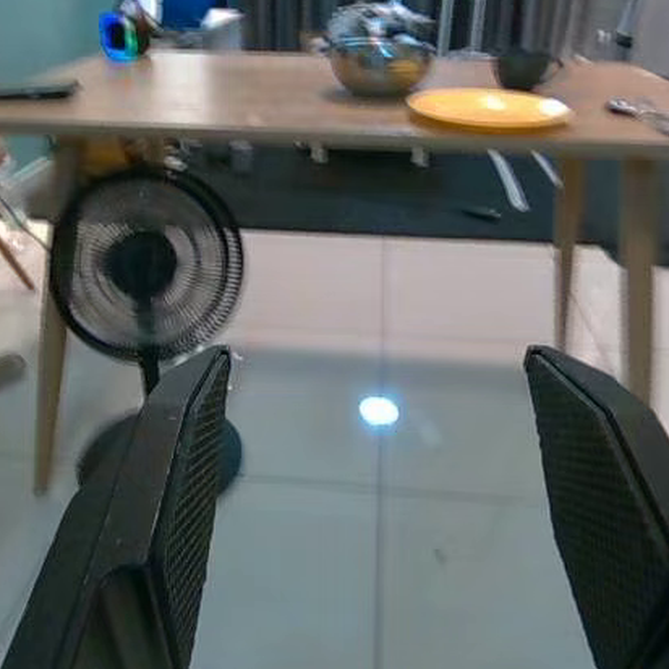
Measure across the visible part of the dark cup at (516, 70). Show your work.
True size: about 9.7 cm
Edges: (494, 70), (558, 70)
Size in pixels = 558 - 494 = 64 px
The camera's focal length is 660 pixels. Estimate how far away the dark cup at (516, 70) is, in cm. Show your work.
Distance from the camera = focal length * true size / size in pixels = 660 * 9.7 / 64 = 100.0 cm
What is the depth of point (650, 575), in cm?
7.0
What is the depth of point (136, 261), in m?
1.015
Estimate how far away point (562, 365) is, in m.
0.099
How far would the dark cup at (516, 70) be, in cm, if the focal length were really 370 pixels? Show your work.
Distance from the camera = focal length * true size / size in pixels = 370 * 9.7 / 64 = 56.1 cm
